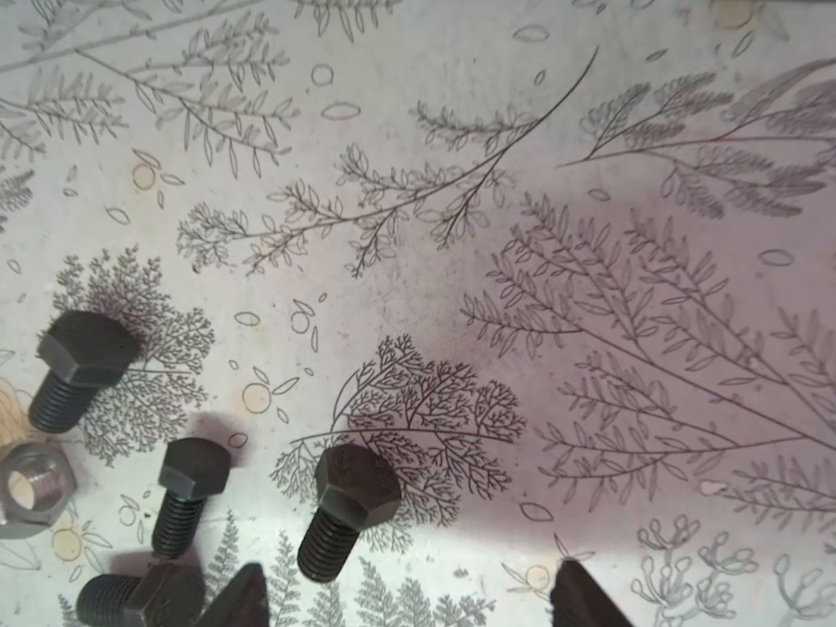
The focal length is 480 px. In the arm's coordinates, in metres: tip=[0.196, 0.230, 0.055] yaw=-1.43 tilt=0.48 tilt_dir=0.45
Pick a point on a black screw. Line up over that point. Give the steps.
Black screw: at (356, 480)
Spot straight below the gripper: (431, 503)
Error right in the image ≈ -0.018 m
Error up in the image ≈ 0.011 m
Image right, in the arm's axes = (cos(yaw), sin(yaw)) = (cos(-1.43), sin(-1.43)) = (0.140, -0.990)
Image up, in the arm's axes = (-sin(yaw), cos(yaw)) = (0.990, 0.140)
Move = error right × image right + error up × image up = -0.018 × (0.140, -0.990) + 0.011 × (0.990, 0.140) = (0.008, 0.019) m
New position = tip + move = (0.196, 0.230) + (0.008, 0.019) = (0.204, 0.249) m
Length of the move = √(0.008² + 0.019²) = 0.021 m
Lined up before moving (within 0.02 m)? 0.021 ≥ 0.02, so no
